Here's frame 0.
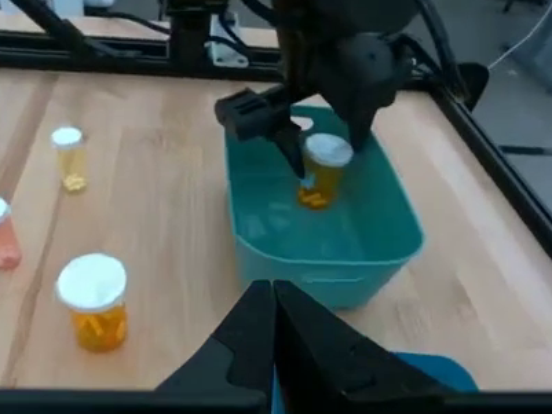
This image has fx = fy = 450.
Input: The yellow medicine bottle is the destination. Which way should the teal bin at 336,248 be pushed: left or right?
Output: Left
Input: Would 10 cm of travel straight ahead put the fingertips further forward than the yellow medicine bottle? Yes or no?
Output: No
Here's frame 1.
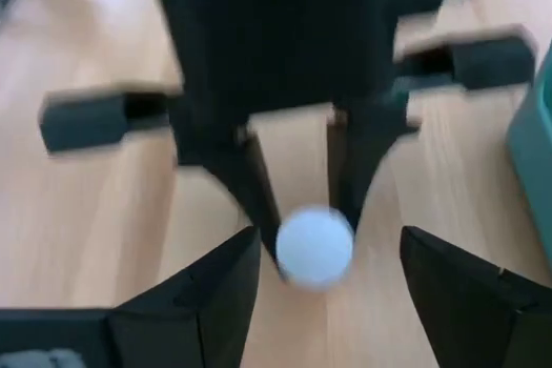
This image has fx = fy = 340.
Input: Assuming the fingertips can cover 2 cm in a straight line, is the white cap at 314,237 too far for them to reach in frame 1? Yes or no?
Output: No
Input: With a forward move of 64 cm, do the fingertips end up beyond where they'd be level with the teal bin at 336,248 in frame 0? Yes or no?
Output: Yes
